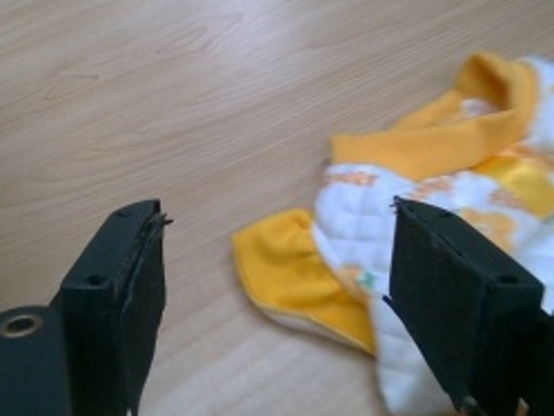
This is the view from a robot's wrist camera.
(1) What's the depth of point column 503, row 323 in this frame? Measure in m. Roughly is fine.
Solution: 0.08 metres
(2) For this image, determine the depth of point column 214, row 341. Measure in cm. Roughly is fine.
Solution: 19 centimetres
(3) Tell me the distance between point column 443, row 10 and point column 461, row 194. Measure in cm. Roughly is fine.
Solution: 15 centimetres
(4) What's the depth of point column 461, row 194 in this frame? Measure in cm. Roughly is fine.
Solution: 21 centimetres
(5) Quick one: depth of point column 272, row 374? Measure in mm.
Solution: 182 millimetres
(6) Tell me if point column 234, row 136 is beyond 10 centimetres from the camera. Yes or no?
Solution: yes
